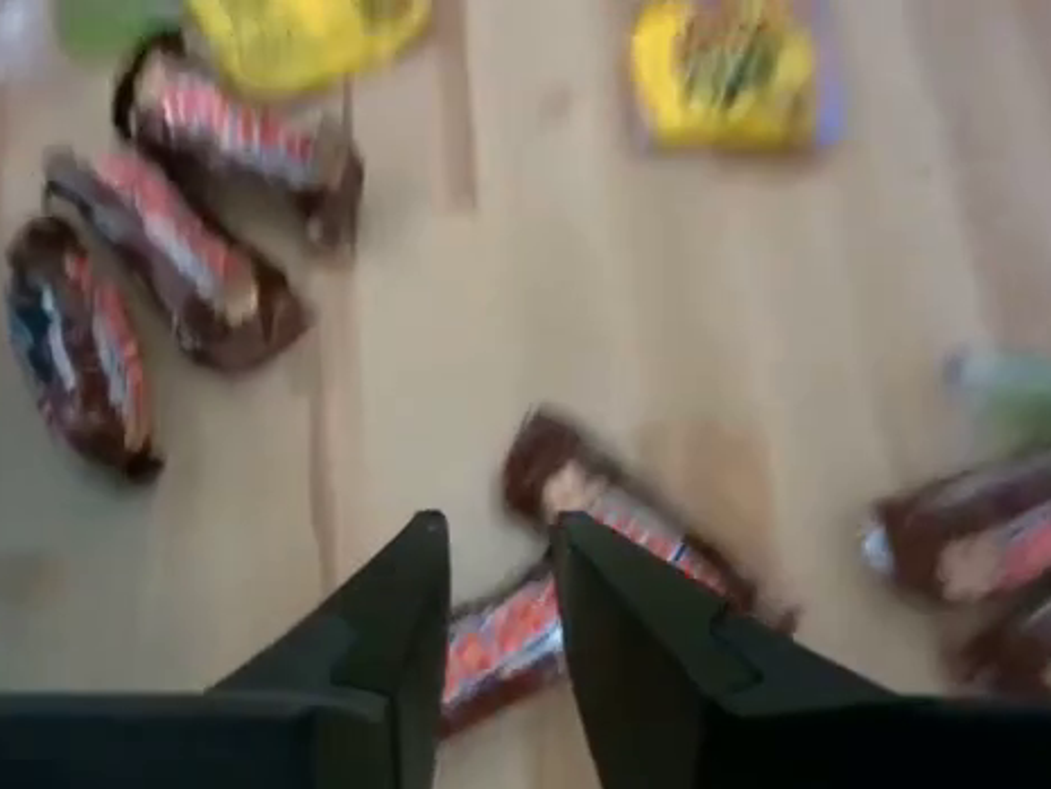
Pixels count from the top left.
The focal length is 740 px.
Operator: Verify: width of the packet at <73, 337> > 7.1 centimetres?
Robot: Nope
Operator: Looking at this photo, what's the depth of the packet at <73, 337> in centimetres? Reply in plain English.
Robot: From the viewpoint of this photo, the packet at <73, 337> is 20.6 centimetres away.
